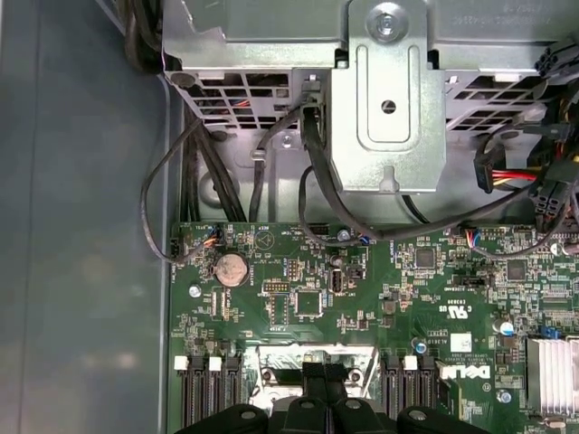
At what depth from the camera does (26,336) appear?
110 millimetres

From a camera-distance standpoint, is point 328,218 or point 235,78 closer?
point 235,78

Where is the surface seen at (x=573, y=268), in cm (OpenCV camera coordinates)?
(18.1, 2.9, 22.5)

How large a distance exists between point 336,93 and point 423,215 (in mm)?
116

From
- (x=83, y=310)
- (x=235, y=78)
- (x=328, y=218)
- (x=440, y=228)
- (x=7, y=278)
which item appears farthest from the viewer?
(x=328, y=218)

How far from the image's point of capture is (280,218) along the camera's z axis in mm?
244

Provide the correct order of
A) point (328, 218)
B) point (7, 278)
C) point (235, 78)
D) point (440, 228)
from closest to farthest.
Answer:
1. point (7, 278)
2. point (235, 78)
3. point (440, 228)
4. point (328, 218)

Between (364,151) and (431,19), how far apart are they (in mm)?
65

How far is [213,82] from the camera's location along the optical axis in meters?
0.170

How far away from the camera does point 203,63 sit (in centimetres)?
15.4

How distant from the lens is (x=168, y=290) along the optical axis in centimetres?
23.0

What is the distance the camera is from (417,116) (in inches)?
5.87

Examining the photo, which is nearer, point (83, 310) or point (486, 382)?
point (83, 310)

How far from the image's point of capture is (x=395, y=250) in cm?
22.8

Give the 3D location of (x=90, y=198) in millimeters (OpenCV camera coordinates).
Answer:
(-81, -10, 145)

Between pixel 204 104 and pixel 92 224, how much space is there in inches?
3.51

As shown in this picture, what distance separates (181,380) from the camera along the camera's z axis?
0.223 metres

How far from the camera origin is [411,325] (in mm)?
225

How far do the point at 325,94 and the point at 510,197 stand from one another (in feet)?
0.429

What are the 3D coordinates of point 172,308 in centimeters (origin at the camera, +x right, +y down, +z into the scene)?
(-7.5, 5.6, 22.9)

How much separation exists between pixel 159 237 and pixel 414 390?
18.2 cm

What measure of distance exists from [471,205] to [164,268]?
0.680ft

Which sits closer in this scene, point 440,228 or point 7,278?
point 7,278
